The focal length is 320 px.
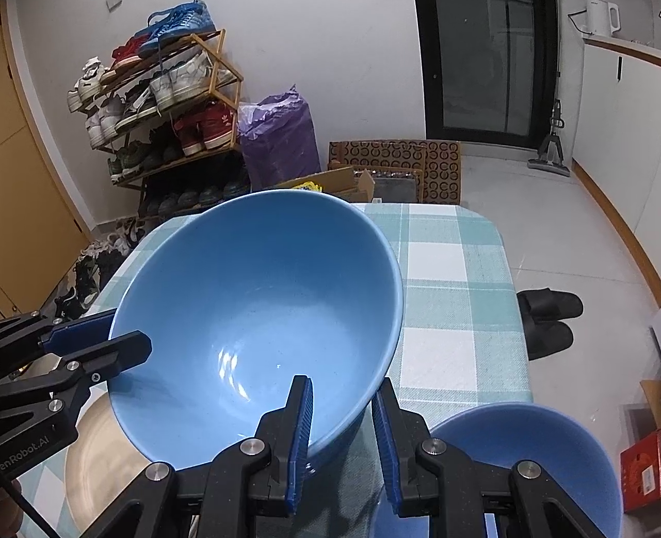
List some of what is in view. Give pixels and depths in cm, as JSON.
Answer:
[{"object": "smaller blue bowl", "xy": [561, 458], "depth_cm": 14.7}]

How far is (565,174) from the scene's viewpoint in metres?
1.407

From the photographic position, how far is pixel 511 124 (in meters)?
1.481

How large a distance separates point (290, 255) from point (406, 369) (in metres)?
0.170

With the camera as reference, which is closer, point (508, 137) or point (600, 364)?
point (600, 364)

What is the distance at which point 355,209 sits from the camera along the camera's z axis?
0.168 m

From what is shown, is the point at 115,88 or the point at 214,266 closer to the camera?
the point at 214,266

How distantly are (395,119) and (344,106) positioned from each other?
0.187 metres

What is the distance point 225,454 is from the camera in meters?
0.068

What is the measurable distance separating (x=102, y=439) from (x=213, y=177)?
1.120 m

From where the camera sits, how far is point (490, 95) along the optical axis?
140.8 cm

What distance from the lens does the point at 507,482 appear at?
5.7 centimetres

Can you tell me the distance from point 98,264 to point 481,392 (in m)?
1.715

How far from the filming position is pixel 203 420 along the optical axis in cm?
15.8

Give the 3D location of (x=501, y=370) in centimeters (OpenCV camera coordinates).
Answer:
(17.1, 9.7, 27.1)

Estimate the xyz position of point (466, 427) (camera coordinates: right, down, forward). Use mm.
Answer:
(88, 100, 172)

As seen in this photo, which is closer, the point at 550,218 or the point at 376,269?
the point at 376,269

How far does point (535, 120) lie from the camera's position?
1.393 m
